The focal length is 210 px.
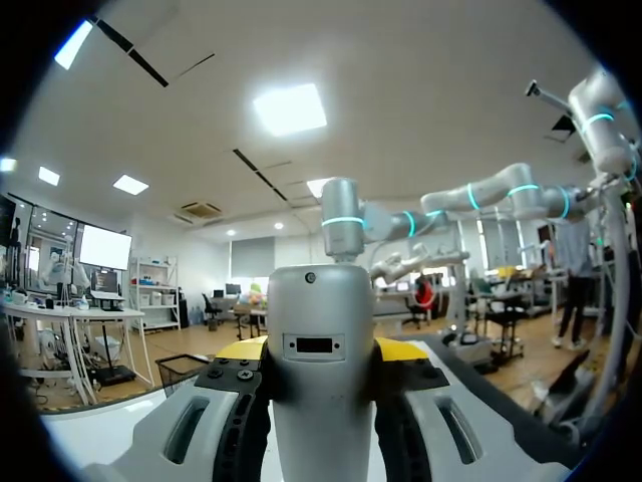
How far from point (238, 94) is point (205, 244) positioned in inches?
183.13

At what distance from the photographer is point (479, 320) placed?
2233 mm

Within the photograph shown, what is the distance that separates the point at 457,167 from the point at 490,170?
2.452 ft

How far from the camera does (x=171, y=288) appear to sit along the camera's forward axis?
374.9 centimetres

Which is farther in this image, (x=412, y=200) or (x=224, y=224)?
(x=224, y=224)

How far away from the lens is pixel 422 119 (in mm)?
1898

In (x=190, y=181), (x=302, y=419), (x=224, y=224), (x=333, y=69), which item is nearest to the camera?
(x=302, y=419)

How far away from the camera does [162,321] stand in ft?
11.275

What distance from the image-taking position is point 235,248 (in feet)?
18.386

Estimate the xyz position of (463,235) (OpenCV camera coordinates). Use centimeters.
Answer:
(321.9, -29.4, 421.4)

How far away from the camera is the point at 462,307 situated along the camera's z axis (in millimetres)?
1887

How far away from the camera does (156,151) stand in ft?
6.105

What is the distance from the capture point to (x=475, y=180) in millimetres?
3086

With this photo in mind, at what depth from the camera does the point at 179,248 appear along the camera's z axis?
4375 millimetres

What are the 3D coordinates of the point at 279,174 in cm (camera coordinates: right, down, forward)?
(-69.6, -110.4, 299.6)

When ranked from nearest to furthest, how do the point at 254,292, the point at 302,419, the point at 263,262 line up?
the point at 302,419
the point at 254,292
the point at 263,262

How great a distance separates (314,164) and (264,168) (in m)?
0.717

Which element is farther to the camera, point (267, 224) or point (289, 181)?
point (267, 224)

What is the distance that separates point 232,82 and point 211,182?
6.290 ft

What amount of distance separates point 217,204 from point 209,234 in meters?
1.710

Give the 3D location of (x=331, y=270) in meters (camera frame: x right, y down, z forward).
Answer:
(0.002, 0.009, 0.083)

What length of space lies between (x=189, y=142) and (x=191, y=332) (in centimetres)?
365.3

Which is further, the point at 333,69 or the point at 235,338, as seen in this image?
the point at 235,338
